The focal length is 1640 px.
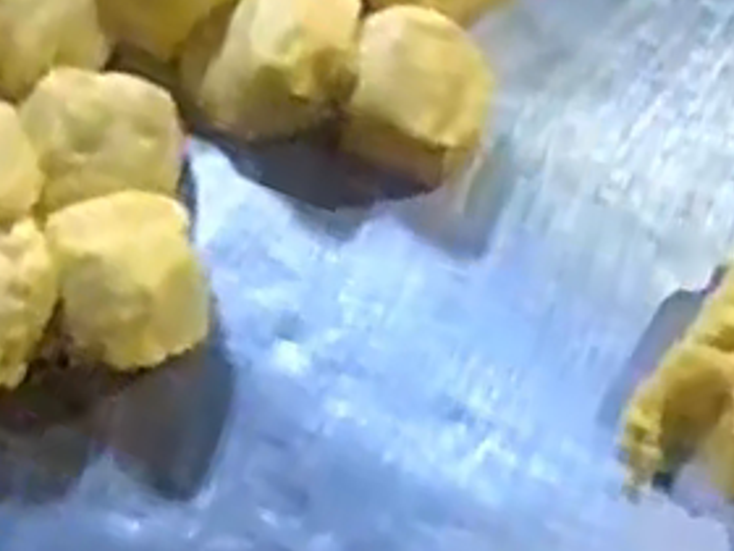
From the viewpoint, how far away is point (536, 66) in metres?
0.586

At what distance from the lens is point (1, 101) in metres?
0.506

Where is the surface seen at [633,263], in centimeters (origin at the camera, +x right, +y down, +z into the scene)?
(8.7, -0.4, 55.0)

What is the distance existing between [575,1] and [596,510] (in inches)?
7.71

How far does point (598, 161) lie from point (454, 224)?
0.058 metres

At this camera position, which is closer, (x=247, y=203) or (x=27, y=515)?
(x=27, y=515)

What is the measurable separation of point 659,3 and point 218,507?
252 mm

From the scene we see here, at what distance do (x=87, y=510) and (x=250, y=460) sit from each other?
0.052m

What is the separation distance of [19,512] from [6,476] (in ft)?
0.039

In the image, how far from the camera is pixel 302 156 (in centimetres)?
55.5

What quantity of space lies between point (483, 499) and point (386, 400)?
0.142ft

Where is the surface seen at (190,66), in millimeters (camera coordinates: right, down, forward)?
(-60, -71, 554)

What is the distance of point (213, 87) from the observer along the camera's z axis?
54.1 cm

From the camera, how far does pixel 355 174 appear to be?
21.70 inches

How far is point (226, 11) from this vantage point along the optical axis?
55.2 centimetres

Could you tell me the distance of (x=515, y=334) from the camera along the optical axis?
21.06 inches

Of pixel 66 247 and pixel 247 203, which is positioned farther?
pixel 247 203

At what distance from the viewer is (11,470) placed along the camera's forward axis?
497 mm

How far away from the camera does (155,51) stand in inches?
21.40

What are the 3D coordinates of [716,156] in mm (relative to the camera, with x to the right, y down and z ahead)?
(120, -41, 573)
